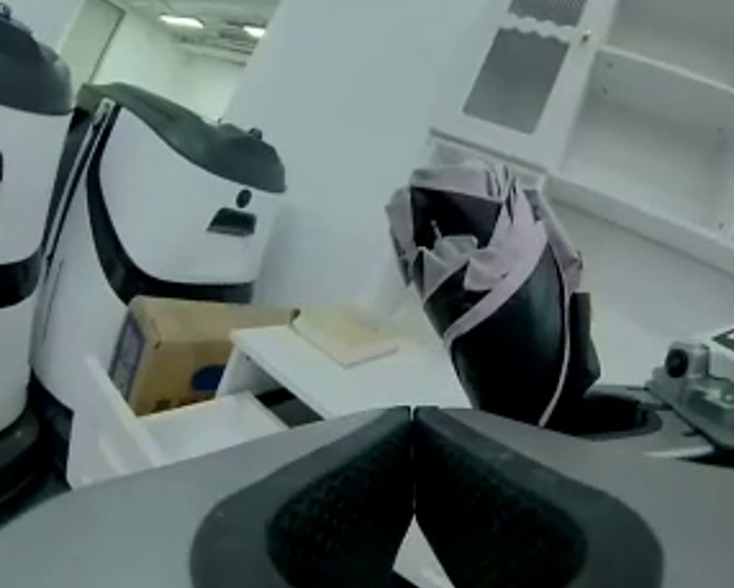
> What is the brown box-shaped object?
A cardboard box
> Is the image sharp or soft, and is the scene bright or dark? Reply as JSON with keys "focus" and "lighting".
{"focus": "soft", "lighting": "bright"}
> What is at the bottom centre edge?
It is the robot's gripper, with two dark textured fingers.
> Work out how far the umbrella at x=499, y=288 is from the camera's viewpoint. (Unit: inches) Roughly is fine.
6 inches.
